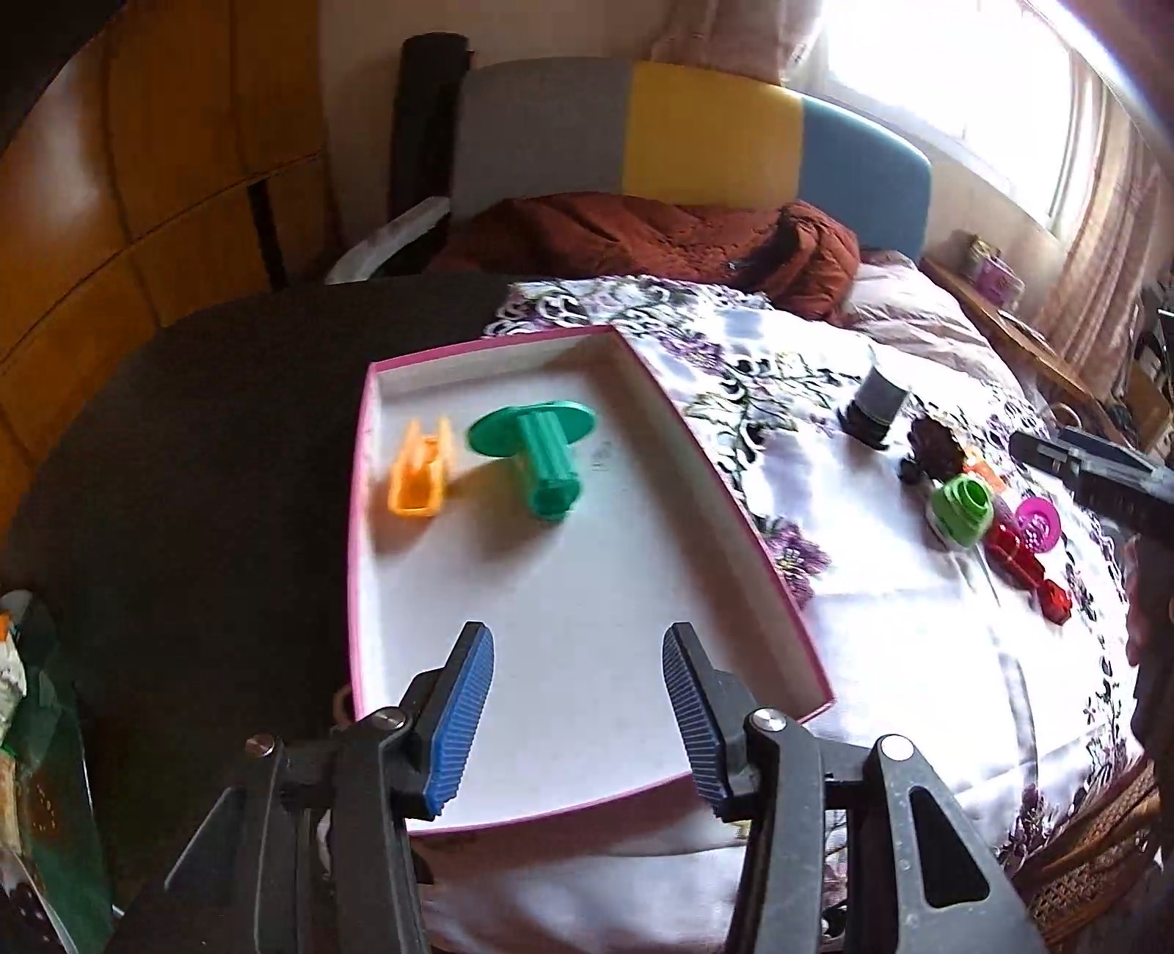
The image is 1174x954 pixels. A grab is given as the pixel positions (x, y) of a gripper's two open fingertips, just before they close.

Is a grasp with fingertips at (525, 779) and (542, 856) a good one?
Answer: Yes

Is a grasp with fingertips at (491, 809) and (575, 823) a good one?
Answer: No

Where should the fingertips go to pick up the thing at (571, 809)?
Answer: [[543, 785], [559, 842]]

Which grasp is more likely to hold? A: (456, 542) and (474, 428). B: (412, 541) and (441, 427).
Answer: B

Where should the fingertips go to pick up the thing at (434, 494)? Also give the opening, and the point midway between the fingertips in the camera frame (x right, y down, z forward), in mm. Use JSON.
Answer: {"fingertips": [[388, 487], [462, 473]], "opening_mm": 46, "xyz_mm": [-89, -19, 254]}

